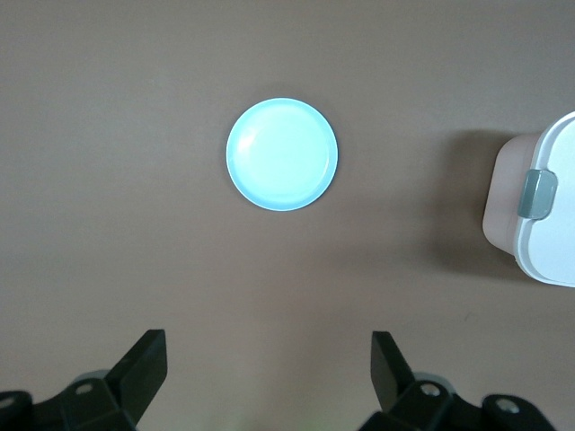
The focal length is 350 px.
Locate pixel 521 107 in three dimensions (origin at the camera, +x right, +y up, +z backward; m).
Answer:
(0.395, 0.192, -0.590)

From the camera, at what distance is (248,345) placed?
660 millimetres

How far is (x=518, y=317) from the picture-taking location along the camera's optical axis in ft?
2.144

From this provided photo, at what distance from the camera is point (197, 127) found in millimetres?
593

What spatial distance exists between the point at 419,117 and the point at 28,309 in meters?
0.791

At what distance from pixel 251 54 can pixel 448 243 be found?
478mm

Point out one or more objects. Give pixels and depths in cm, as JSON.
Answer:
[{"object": "light blue plate", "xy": [283, 155], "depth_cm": 59.5}, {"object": "white lidded box", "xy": [544, 211], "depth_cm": 45.9}]

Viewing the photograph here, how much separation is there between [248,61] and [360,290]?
17.58 inches

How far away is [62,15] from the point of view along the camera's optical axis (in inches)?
22.16

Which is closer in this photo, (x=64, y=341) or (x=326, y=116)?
(x=326, y=116)

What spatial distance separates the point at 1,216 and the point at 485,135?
86.6cm

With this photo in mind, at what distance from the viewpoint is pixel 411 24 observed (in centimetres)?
56.7

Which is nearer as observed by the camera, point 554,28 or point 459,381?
point 554,28

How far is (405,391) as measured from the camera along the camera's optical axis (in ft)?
0.355

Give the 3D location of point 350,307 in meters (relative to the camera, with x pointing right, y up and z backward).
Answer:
(0.113, -0.164, -0.648)

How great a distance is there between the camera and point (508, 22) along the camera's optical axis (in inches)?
22.36

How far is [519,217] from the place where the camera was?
47.3 centimetres

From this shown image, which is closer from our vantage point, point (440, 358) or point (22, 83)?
point (22, 83)
